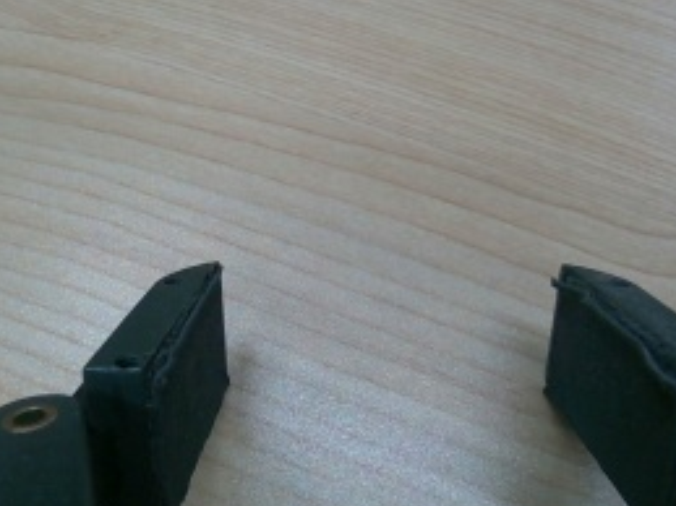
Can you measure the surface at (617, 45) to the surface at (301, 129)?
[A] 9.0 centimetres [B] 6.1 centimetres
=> [A]
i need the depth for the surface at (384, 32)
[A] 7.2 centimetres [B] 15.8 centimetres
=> [B]
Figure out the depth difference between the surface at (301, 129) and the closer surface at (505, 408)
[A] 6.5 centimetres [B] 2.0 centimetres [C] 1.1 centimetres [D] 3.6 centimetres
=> [D]
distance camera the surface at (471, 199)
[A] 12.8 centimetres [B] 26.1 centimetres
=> [A]
